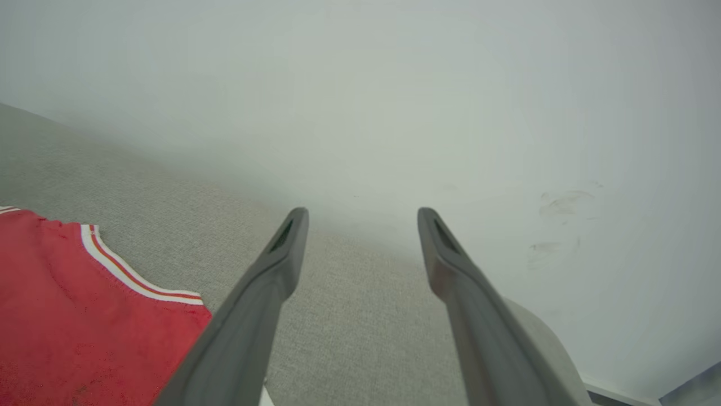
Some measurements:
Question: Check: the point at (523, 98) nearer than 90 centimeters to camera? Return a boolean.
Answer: true

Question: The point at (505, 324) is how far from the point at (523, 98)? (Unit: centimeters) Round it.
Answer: about 46 centimeters

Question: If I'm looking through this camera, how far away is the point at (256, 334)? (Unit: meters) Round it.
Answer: about 0.06 meters

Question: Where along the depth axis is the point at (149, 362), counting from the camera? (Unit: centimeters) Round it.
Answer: about 19 centimeters

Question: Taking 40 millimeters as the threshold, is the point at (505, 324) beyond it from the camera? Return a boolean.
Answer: true

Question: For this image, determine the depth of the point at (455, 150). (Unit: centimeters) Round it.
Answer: about 47 centimeters

